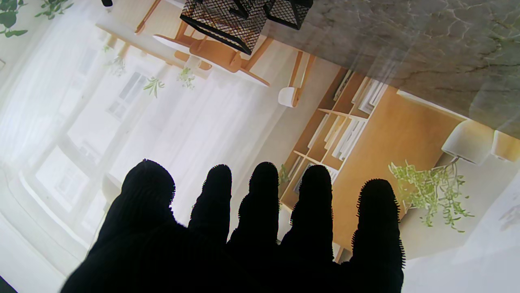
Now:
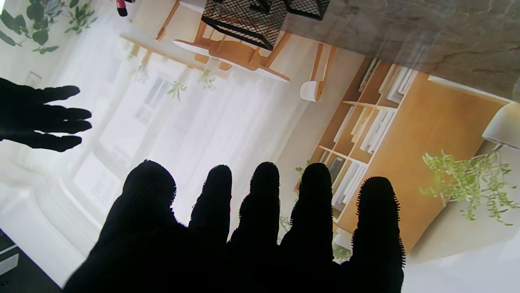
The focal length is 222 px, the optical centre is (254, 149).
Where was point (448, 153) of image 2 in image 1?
[411, 163]
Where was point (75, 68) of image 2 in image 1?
[45, 55]
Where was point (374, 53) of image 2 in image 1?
[349, 65]
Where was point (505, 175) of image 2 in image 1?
[460, 186]
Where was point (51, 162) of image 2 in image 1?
[12, 155]
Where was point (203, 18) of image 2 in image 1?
[182, 17]
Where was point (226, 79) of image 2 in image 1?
[205, 79]
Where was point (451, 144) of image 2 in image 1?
[414, 155]
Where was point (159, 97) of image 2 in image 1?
[135, 93]
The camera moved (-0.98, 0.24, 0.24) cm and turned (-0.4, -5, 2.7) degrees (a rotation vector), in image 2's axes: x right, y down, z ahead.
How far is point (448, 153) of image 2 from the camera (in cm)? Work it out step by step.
In image 1: (411, 163)
Lens distortion: small
Without the rotation = (411, 163) rotated by (0.4, 5, -2.7) degrees = (442, 154)
Parallax in x = 442 - 448 = -6 px, too small to triangulate
Estimated depth ≈ 42.6 cm
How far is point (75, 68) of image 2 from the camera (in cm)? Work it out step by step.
In image 1: (45, 55)
Lens distortion: small
Without the rotation = (45, 55) rotated by (0.4, 5, -2.7) degrees = (75, 69)
Parallax in y = 69 - 68 = 1 px, too small to triangulate
Estimated depth ≈ 80.8 cm
